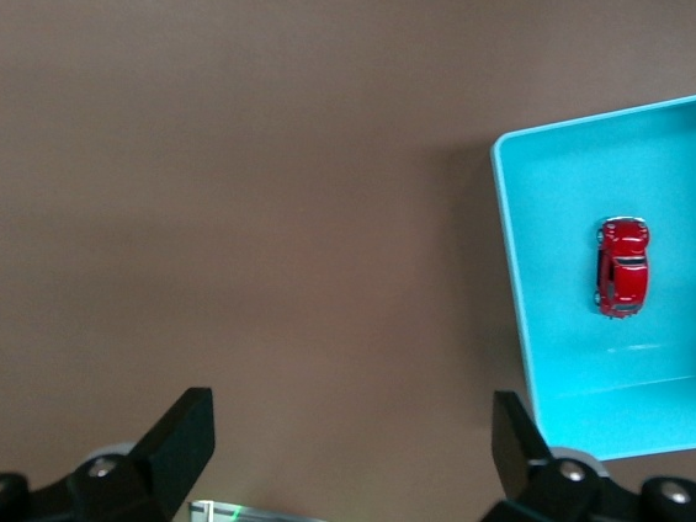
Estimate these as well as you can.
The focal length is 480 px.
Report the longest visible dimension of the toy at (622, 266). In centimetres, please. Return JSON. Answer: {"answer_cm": 10.5}
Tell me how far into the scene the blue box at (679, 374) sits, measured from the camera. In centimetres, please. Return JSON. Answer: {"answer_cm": 52.9}
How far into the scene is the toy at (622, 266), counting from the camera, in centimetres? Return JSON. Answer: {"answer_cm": 47.3}
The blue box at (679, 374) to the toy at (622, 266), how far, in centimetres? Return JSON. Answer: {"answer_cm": 16.6}
